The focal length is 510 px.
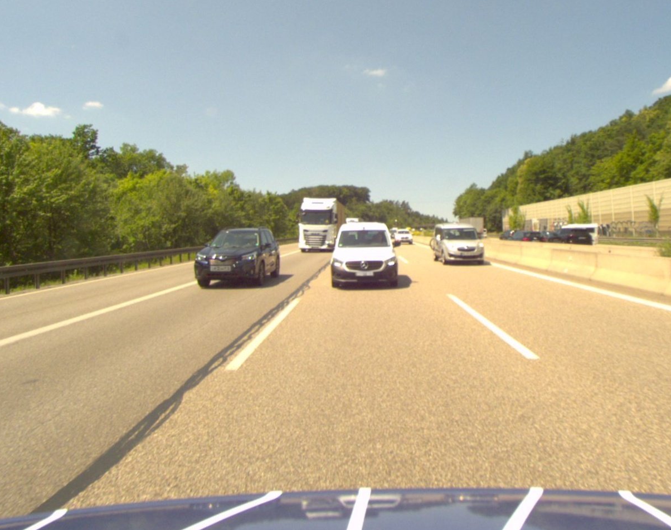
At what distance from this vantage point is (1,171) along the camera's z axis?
22.2 m

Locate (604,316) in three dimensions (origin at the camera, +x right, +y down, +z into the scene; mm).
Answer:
(4925, 932, 9029)

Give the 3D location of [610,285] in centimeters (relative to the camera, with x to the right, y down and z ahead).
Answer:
(717, 51, 1280)

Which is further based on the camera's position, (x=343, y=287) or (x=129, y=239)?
(x=129, y=239)

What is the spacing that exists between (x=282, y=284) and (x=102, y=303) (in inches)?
205

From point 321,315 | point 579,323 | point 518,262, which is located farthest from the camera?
point 518,262

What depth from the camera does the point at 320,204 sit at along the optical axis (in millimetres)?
36766

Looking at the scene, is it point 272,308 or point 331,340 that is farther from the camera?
point 272,308

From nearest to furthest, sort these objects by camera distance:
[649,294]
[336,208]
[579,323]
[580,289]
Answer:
[579,323] → [649,294] → [580,289] → [336,208]

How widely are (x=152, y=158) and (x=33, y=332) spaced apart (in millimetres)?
71493

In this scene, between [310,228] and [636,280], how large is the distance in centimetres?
2633

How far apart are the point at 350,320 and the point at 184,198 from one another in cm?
3543

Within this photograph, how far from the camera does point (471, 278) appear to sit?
54.4 feet

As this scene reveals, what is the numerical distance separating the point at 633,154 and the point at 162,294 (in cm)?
7108

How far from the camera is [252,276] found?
1422 cm

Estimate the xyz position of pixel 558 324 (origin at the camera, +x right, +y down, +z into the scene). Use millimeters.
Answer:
(3818, 1000, 8507)

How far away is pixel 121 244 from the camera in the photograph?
4002 centimetres

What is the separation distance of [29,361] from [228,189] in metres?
53.7

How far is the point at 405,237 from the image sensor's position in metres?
55.8

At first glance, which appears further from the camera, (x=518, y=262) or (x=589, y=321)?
(x=518, y=262)

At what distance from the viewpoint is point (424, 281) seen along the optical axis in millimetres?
15810

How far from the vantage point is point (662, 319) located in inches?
338

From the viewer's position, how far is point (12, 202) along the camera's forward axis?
2289 centimetres
